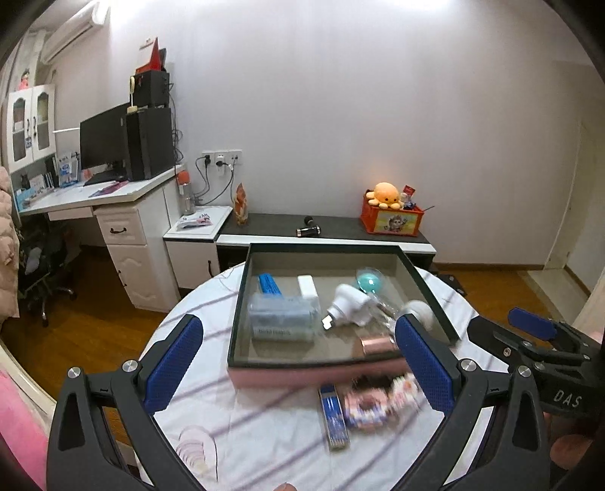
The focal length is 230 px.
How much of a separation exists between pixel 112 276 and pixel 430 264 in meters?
2.225

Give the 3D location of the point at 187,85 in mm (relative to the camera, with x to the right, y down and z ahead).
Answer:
(-635, -951, 1002)

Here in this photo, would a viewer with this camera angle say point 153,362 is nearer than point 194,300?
Yes

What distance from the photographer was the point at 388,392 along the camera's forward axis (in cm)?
21.4

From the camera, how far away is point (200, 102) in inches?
41.95

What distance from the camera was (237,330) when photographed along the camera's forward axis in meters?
0.263

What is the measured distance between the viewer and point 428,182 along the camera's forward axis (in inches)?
51.96

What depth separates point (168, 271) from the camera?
45.67 inches

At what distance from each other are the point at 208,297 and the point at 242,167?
43.14 inches

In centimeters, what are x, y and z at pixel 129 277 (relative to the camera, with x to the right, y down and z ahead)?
(-92.1, 16.0, 103.8)

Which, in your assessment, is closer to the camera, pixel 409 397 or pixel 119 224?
pixel 409 397

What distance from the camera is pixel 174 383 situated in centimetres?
7.3

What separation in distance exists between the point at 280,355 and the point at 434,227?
1612 millimetres

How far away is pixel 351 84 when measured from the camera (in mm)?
1029

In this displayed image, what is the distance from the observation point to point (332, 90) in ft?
3.462

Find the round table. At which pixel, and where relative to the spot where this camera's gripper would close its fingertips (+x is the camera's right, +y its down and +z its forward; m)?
(265, 434), offset (-0.033, 0.162, 0.056)

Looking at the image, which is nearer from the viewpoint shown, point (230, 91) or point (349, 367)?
point (349, 367)

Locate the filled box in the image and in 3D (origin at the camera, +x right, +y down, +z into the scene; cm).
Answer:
[423,286], at (20.1, 6.0, 32.7)

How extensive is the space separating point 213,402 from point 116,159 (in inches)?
58.81
